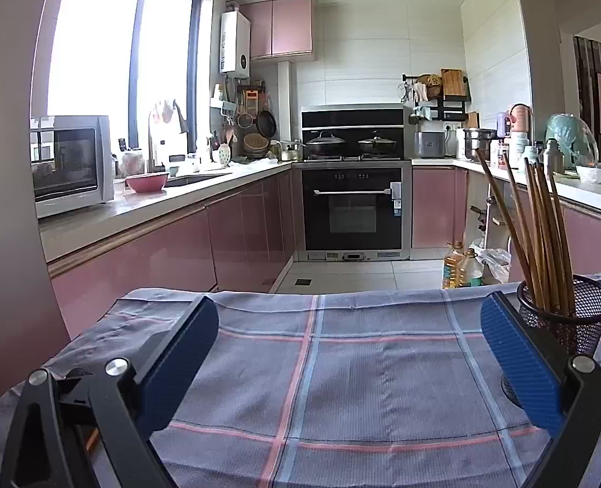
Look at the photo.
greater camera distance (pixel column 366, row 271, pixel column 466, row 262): pixel column 366, row 271
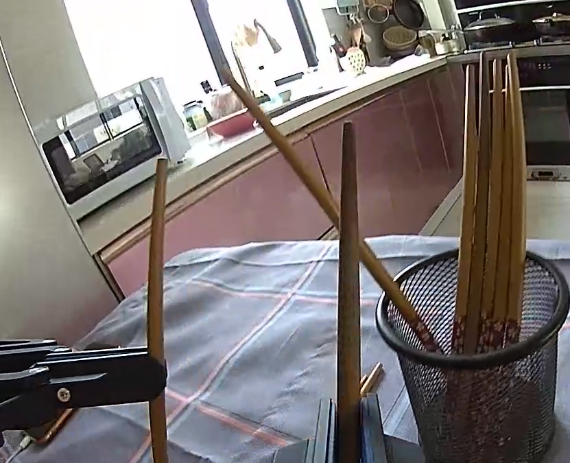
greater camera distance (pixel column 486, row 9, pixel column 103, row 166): pixel column 486, row 9
